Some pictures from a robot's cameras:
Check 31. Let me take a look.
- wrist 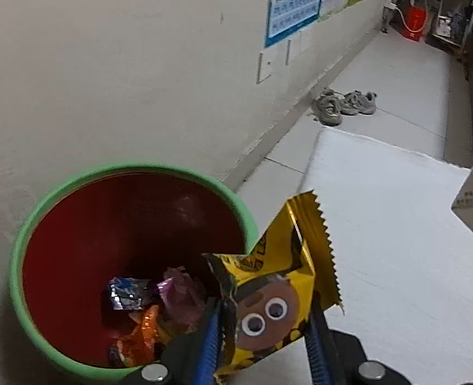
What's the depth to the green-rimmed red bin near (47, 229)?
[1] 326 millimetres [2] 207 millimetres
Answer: [1]
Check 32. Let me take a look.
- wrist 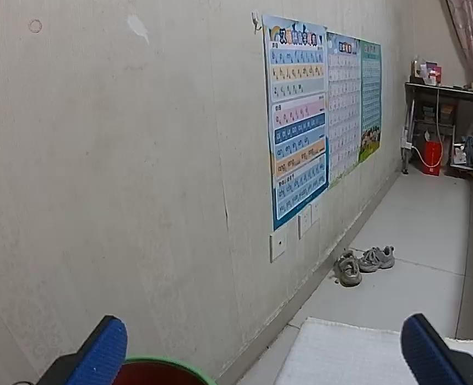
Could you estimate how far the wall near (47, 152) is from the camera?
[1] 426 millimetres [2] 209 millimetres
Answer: [1]
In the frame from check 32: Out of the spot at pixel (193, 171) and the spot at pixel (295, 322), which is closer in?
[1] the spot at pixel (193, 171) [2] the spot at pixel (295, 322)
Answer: [1]
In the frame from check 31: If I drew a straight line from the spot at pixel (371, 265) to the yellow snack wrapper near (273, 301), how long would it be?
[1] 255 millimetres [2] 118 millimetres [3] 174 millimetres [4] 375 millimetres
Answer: [1]
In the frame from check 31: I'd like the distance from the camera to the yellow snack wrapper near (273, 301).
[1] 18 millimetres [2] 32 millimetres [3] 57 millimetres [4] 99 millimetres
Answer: [4]
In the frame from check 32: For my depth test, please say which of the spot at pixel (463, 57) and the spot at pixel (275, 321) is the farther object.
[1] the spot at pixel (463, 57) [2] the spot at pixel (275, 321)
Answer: [1]
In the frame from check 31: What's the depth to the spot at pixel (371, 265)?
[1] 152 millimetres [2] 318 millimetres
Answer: [2]
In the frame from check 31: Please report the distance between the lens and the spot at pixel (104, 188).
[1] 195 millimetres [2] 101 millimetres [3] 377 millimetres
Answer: [3]
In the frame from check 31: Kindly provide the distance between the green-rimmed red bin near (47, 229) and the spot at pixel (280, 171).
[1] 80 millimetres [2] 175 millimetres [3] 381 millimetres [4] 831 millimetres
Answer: [4]
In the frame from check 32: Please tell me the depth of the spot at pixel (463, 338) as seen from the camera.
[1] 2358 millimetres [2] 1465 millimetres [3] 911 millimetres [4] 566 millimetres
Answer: [3]
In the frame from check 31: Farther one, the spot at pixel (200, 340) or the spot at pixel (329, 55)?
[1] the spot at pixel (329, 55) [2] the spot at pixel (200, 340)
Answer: [1]
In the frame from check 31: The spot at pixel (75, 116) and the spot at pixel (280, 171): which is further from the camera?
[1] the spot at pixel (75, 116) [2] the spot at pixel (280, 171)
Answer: [2]
